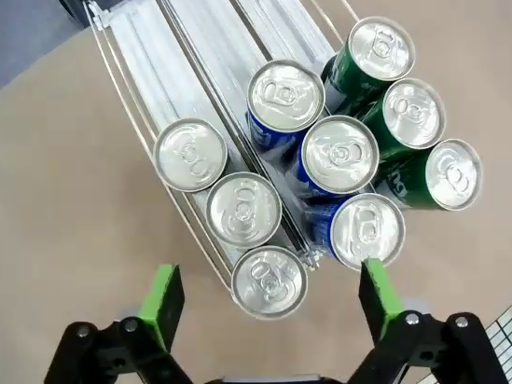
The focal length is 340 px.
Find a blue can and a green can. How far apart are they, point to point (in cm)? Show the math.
Blue can: pixel (285, 92), depth ≈ 21.9 cm
Green can: pixel (441, 178), depth ≈ 21.5 cm
Difference across the image ≈ 12.3 cm
Depth difference = 21.9 − 21.5 = 0.4 cm
Straight-line distance = √(difference across the image² + depth difference²) = √(12.3² + 0.4²) = 12.3 cm
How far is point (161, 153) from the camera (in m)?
0.228
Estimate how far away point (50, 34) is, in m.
1.259
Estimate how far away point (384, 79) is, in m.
0.221
